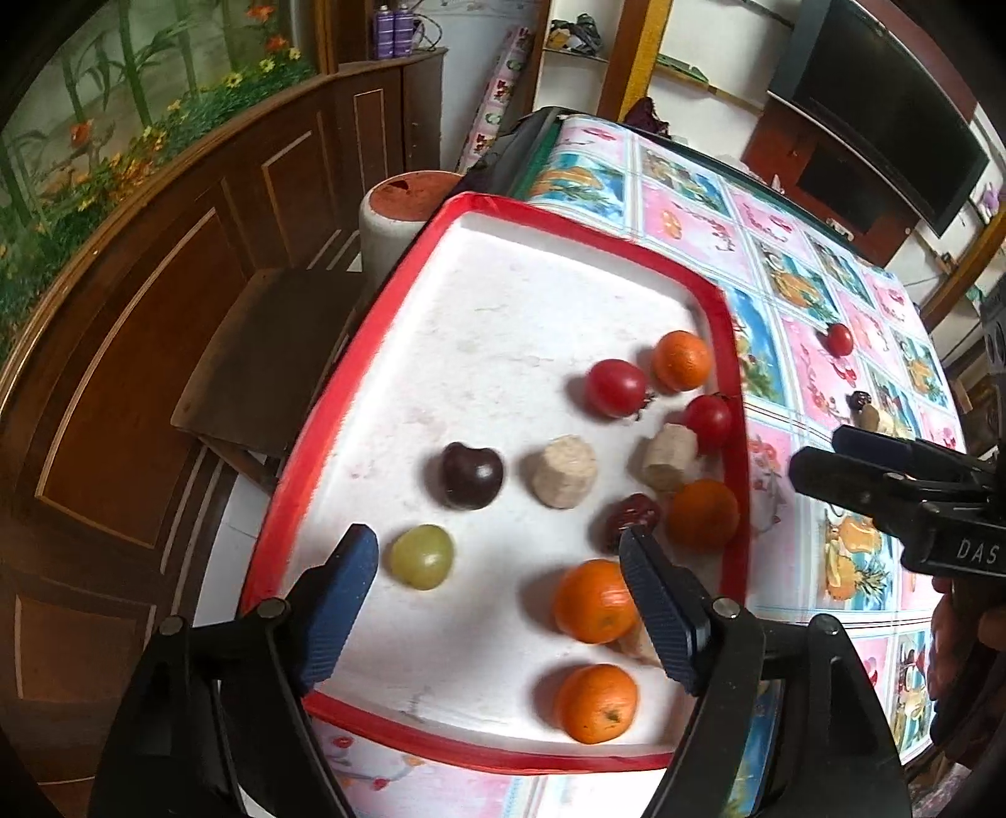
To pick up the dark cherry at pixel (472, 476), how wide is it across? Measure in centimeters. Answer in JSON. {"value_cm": 2.6}
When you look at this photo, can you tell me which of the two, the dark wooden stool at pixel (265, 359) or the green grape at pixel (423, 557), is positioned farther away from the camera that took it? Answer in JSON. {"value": "dark wooden stool"}
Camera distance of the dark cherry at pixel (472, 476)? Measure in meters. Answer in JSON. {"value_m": 0.154}
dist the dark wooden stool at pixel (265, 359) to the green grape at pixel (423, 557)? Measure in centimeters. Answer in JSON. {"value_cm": 55.7}
